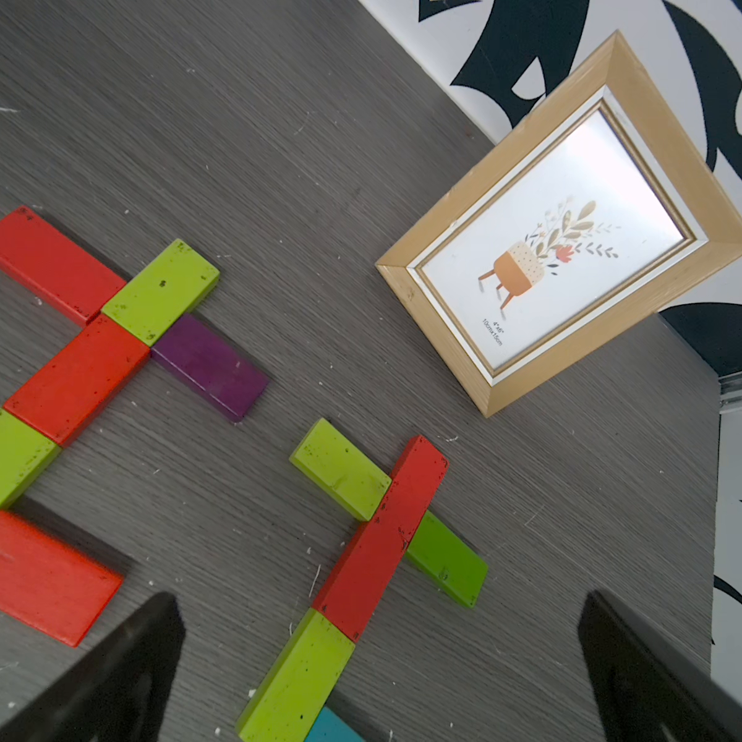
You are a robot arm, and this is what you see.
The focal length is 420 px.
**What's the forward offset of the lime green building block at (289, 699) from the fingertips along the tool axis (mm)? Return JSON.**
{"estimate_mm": 54}

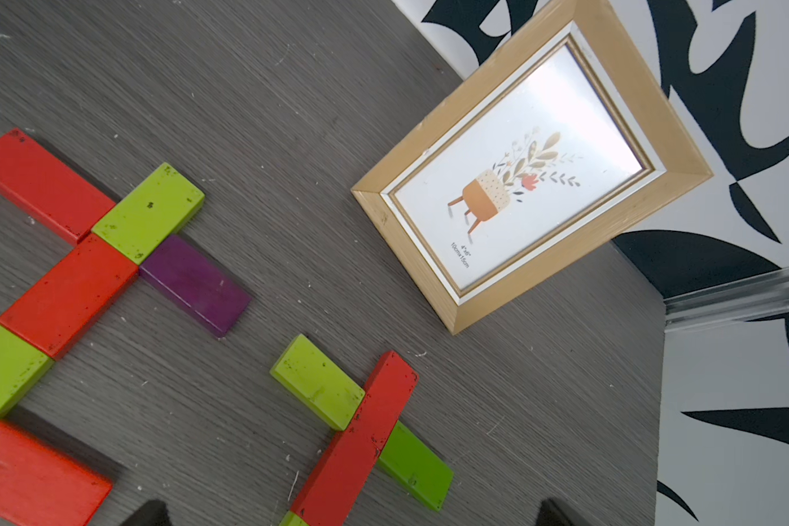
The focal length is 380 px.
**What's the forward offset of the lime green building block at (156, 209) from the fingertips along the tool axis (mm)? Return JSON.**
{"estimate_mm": 160}

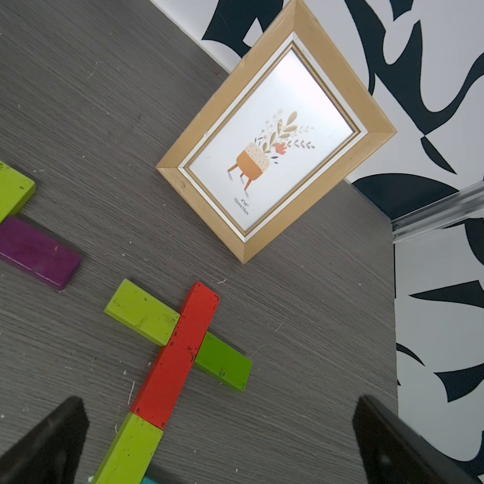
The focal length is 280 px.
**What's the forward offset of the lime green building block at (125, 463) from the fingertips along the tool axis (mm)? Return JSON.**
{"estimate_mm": 53}

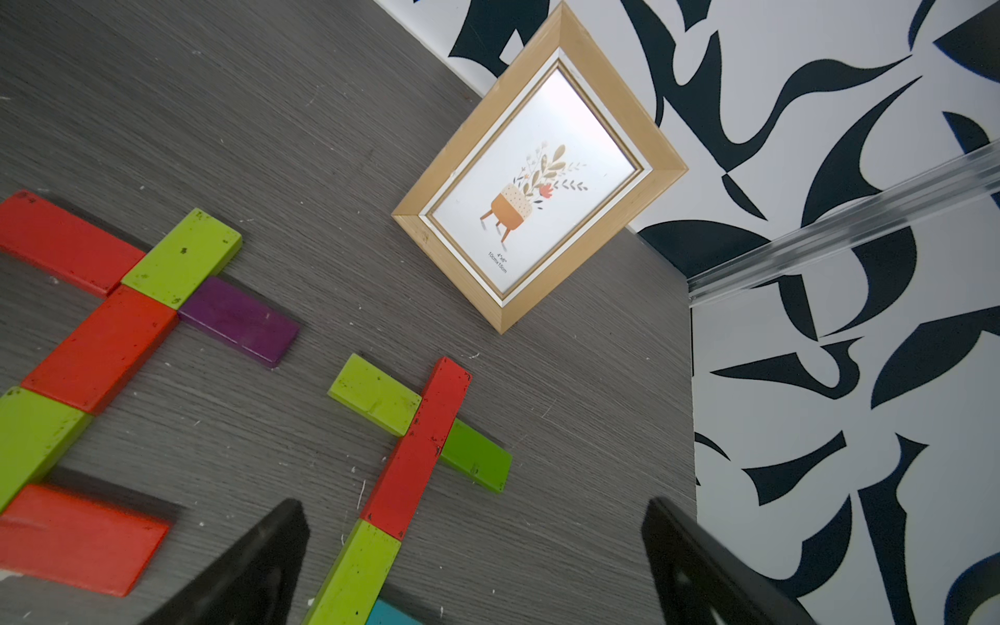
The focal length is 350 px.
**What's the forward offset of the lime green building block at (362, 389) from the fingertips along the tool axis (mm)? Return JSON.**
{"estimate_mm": 132}

